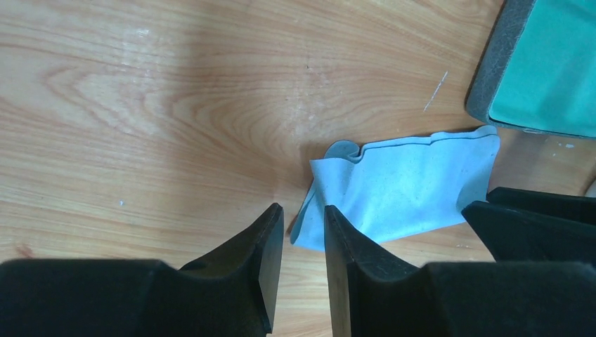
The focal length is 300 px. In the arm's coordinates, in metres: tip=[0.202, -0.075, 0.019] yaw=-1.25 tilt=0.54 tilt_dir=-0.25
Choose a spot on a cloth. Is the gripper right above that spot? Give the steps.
Cloth: at (400, 185)
Where the gripper would land: (293, 195)
Gap right in the picture ≈ 0.062 m
Gap up in the picture ≈ -0.001 m
Picture right, in the arm's axes = (cos(yaw), sin(yaw)) = (cos(-1.25), sin(-1.25)) = (0.315, -0.949)
Picture up, in the arm's axes = (-sin(yaw), cos(yaw)) = (0.949, 0.315)
Move = gap right * picture right + gap up * picture up = 0.062 * (0.315, -0.949) + (-0.001) * (0.949, 0.315) = (0.019, -0.059) m
New position = tip + move = (0.202, -0.075) + (0.019, -0.059) = (0.221, -0.134) m
Distance to move = sqrt(0.019^2 + (-0.059)^2) = 0.062 m
Lined up (within 0.02 m)? 0.062 >= 0.02, so no
